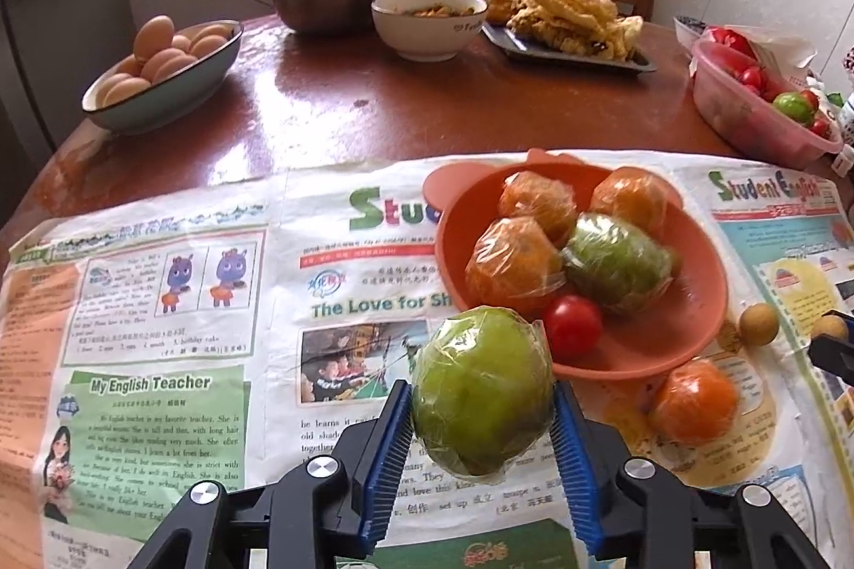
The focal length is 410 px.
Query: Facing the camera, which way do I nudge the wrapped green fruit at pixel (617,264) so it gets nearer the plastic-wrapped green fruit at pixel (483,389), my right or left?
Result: right
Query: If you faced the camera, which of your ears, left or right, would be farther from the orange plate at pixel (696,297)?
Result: right
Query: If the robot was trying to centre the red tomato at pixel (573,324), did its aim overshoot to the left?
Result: yes
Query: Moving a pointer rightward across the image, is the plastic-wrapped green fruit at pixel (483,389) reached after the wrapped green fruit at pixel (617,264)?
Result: no
